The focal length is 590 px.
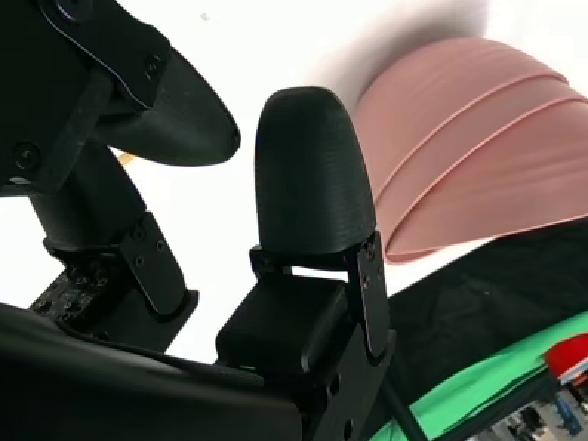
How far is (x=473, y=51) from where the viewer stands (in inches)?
11.02

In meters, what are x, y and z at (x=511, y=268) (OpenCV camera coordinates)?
(0.329, 0.073, 0.867)

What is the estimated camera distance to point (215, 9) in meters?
0.22

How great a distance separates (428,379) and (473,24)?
617 millimetres

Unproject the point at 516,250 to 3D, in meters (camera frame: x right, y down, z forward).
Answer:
(0.341, 0.047, 0.883)

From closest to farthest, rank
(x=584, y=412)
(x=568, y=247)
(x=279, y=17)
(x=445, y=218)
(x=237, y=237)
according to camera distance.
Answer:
1. (x=279, y=17)
2. (x=445, y=218)
3. (x=237, y=237)
4. (x=568, y=247)
5. (x=584, y=412)

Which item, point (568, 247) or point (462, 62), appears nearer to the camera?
point (462, 62)

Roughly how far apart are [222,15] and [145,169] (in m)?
0.08

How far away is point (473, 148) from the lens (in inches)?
10.03

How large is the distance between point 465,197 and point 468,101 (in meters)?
0.04

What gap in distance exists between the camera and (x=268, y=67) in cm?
25.5

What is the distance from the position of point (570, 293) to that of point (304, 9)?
29.08 inches

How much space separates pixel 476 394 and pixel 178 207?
28.41 inches

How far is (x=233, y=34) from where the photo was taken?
0.23m

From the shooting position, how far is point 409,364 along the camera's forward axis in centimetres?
83.8

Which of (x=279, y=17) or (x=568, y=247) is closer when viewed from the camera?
(x=279, y=17)

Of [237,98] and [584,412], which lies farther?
[584,412]

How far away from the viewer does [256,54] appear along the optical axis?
0.806 feet

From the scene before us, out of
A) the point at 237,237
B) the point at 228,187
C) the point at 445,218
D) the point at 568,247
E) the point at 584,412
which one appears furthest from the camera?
the point at 584,412

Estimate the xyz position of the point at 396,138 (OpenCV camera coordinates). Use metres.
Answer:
(0.048, -0.039, 0.277)

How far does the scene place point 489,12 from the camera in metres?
0.30

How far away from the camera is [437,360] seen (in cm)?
82.5

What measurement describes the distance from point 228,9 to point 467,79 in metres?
0.11
